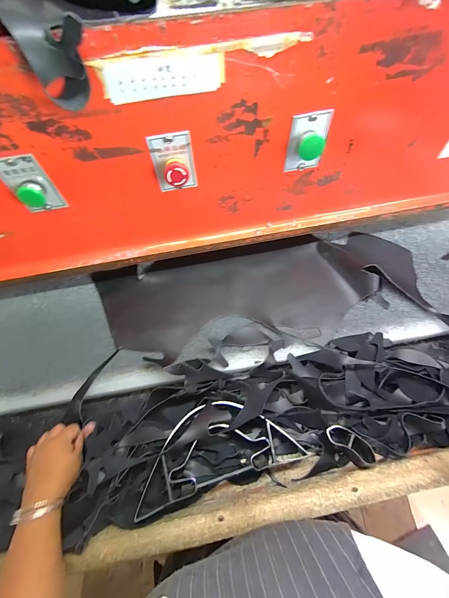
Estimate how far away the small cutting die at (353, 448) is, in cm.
41.9
